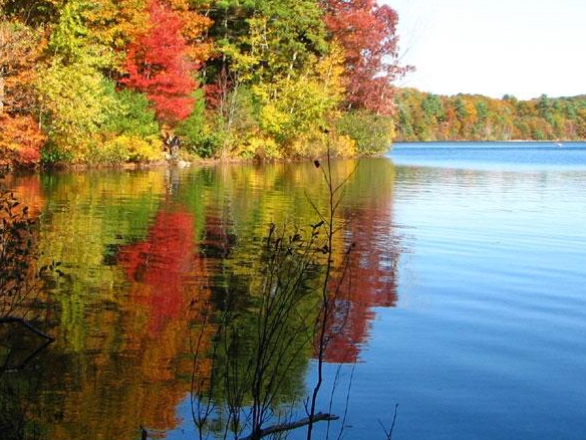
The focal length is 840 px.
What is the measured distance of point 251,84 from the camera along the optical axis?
4621 centimetres

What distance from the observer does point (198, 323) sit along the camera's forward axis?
8574mm

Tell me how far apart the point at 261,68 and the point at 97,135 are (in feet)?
56.1

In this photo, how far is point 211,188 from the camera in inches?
1022

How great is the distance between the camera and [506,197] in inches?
1061

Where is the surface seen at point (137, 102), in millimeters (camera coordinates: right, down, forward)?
(-6335, -4776, 33859)

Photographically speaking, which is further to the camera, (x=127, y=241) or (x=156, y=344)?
(x=127, y=241)

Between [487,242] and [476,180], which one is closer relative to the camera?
[487,242]

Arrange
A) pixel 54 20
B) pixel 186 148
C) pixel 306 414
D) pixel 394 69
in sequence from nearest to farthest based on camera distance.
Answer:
1. pixel 306 414
2. pixel 54 20
3. pixel 186 148
4. pixel 394 69

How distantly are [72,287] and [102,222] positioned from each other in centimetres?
638

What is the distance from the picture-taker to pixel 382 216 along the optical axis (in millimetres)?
20366

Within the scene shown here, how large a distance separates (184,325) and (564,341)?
3937mm

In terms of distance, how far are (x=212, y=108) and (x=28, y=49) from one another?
59.7 ft

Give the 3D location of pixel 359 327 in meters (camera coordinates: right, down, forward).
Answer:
(0.70, 1.14, 9.16)

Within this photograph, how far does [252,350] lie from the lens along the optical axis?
7.56 m

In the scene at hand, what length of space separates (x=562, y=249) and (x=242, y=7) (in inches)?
1239

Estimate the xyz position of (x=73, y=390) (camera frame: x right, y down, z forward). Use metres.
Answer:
(-1.63, 1.27, 6.25)

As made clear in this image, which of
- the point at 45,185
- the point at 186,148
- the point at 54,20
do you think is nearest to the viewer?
the point at 45,185

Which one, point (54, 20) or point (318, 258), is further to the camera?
point (54, 20)

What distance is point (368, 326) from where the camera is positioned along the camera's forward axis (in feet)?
30.4

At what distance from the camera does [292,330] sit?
833cm

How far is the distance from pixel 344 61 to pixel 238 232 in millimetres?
43354

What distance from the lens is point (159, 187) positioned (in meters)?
25.4
